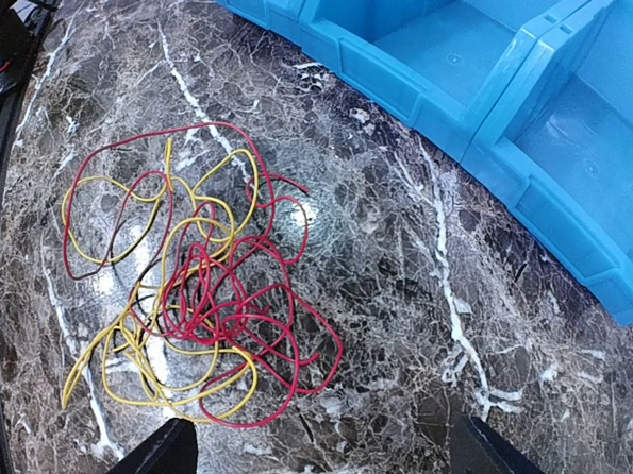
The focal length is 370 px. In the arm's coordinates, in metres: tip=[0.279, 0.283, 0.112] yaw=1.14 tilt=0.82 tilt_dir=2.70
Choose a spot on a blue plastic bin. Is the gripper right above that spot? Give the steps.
Blue plastic bin: pixel (436, 61)
Going straight down, the gripper lands at: (322, 417)
Offset right in the image ≈ 0.102 m
Offset up in the image ≈ 0.275 m
Image right, in the arm's axes = (cos(yaw), sin(yaw)) = (cos(1.14), sin(1.14)) = (0.418, 0.909)
Image up, in the arm's axes = (-sin(yaw), cos(yaw)) = (-0.909, 0.418)
Move = offset right × image right + offset up × image up = 0.102 × (0.418, 0.909) + 0.275 × (-0.909, 0.418) = (-0.207, 0.208) m
Target = tip + move = (0.279, 0.283) + (-0.207, 0.208) = (0.072, 0.491) m
Length of the move = √((-0.207)² + 0.208²) = 0.293 m
Lined up (within 0.02 m)? 0.293 ≥ 0.02, so no
